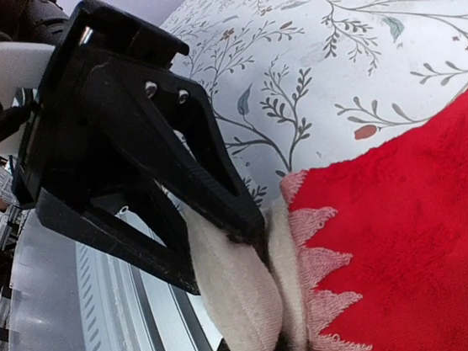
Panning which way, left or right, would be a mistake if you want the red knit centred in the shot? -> Left
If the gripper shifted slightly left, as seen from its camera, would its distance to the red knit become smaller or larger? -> Larger
